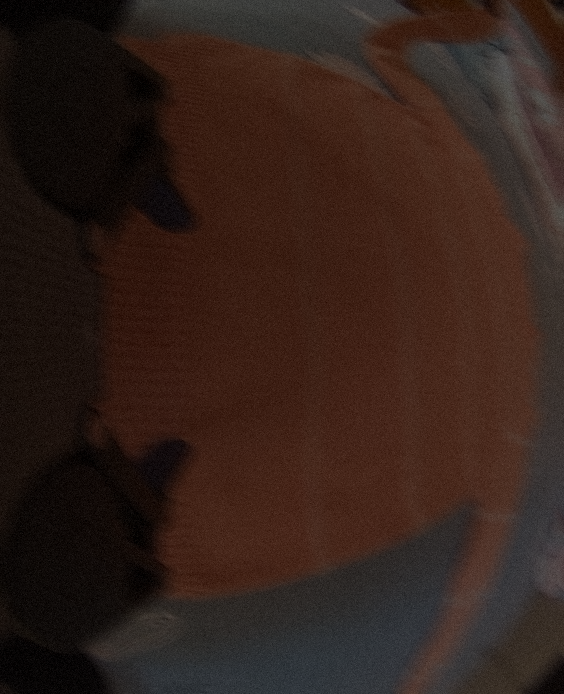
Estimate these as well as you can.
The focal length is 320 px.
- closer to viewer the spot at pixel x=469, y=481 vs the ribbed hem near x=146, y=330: ribbed hem near x=146, y=330
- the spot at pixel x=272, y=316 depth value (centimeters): 19.4
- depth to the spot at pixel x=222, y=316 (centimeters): 18.2
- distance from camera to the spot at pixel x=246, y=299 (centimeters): 18.9
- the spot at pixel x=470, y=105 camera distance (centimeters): 50.8
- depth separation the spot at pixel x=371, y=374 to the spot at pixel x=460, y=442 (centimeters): 3.5
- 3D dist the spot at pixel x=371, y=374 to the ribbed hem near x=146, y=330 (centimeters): 15.1
